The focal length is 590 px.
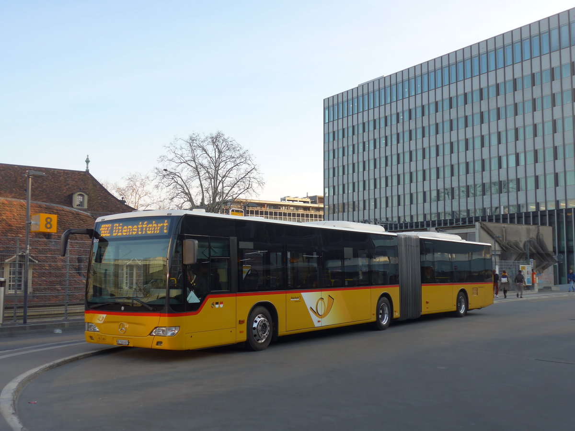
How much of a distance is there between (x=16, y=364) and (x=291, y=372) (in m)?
4.98

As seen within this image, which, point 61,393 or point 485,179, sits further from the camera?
point 485,179

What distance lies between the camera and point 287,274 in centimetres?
1352

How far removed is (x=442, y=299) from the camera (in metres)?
20.6

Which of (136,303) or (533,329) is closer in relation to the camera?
(136,303)

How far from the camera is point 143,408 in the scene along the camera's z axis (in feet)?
23.6

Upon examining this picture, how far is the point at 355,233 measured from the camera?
16.4 meters

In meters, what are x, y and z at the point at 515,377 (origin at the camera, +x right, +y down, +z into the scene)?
(3.69, 2.62, 9.54)

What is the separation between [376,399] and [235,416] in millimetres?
2032

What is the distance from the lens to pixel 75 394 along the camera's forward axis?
26.3ft

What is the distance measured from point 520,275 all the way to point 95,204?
123ft

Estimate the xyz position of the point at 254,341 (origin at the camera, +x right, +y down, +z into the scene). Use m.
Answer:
(-0.69, 2.65, 12.35)

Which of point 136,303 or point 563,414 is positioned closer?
point 563,414

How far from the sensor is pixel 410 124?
261 feet

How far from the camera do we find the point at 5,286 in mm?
17078

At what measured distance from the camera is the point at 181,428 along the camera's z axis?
20.6 feet

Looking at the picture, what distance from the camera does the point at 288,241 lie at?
1368 centimetres

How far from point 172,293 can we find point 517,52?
65.8 metres

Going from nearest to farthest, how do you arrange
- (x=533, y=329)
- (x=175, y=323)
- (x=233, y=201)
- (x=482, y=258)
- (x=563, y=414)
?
(x=563, y=414)
(x=175, y=323)
(x=533, y=329)
(x=482, y=258)
(x=233, y=201)

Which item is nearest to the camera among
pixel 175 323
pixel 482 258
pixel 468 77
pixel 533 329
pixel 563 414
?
pixel 563 414

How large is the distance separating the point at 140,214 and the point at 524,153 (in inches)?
2465

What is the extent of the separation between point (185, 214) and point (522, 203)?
62.3m

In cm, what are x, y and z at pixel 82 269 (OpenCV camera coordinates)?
(-637, 167, 1830)
